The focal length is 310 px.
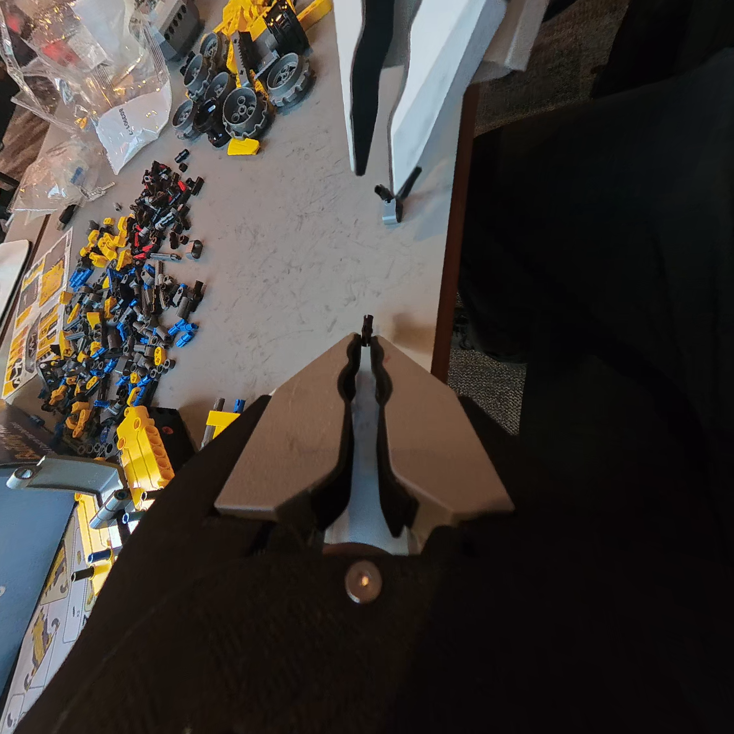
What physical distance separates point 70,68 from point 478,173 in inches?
18.05

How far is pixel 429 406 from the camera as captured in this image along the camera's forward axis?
91mm

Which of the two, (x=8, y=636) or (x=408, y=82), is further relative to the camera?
(x=8, y=636)

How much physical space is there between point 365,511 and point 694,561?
20.7 centimetres

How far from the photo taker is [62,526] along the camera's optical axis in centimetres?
23.6

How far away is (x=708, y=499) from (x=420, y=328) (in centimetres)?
22.7

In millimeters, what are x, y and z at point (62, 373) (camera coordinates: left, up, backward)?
(294, -6, -296)

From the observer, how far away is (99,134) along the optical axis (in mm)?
345

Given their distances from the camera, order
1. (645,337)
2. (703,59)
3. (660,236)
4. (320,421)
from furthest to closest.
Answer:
(703,59) → (645,337) → (660,236) → (320,421)

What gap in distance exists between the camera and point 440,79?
10.4cm

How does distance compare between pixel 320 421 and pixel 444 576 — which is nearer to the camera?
pixel 444 576

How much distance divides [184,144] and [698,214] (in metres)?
0.420

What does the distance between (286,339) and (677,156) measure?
26.9cm

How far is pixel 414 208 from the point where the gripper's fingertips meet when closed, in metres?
0.077

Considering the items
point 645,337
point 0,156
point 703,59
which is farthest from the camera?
point 0,156

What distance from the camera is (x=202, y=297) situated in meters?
0.235

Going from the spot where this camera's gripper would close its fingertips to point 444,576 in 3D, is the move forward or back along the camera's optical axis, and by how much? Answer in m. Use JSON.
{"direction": "back", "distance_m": 0.102}

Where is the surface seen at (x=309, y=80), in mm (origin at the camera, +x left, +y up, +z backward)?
(44, 219, -235)

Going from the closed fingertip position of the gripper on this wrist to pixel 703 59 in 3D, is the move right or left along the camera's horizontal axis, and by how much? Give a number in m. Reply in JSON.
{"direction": "right", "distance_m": 0.436}

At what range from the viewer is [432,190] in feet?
0.539

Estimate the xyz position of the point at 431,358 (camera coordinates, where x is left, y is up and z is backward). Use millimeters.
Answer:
(-30, 4, -144)

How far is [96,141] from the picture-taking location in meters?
0.366

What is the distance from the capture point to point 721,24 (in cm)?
37.8

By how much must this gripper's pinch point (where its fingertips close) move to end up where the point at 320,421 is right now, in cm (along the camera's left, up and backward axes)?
(1.3, -3.0, 6.6)

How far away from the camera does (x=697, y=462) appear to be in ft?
0.708

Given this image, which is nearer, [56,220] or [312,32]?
[312,32]

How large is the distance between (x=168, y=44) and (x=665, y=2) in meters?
0.615
